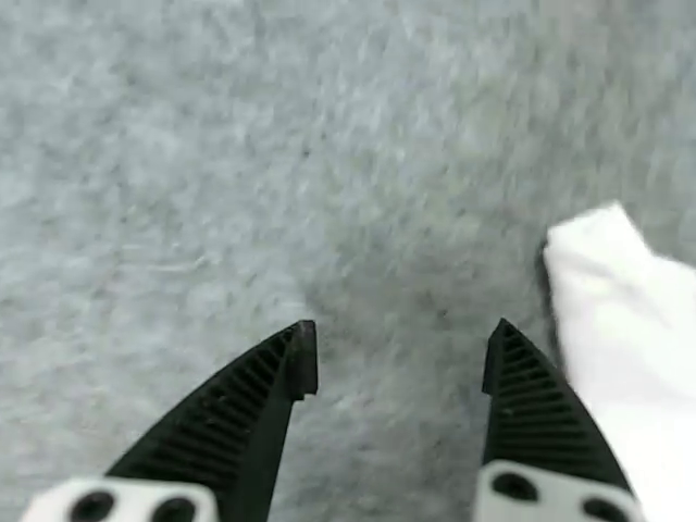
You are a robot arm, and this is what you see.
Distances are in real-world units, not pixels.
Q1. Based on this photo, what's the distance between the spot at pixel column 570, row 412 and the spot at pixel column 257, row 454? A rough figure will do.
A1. 6 centimeters

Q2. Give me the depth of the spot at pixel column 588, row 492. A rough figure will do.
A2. 7 centimeters

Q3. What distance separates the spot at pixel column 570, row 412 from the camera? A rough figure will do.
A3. 9 centimeters

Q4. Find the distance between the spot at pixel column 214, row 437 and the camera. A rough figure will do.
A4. 9 centimeters

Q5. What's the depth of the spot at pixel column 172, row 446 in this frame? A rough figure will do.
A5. 9 centimeters

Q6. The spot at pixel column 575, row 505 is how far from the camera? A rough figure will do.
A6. 7 centimeters

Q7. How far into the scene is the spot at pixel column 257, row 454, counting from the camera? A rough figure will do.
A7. 9 centimeters

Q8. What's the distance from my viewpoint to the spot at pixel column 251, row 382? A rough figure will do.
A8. 10 centimeters

